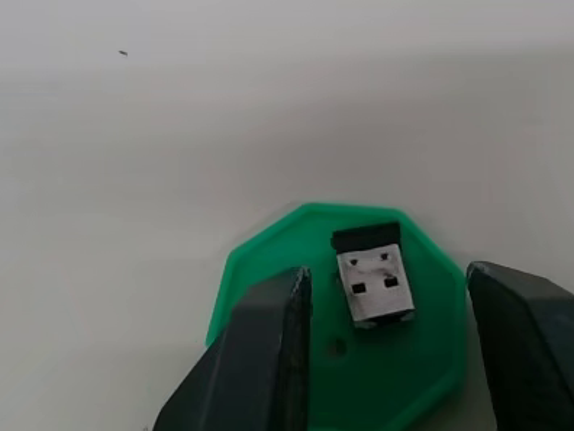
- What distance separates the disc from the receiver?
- 1.0 cm.
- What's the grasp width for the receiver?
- 1.2 cm.
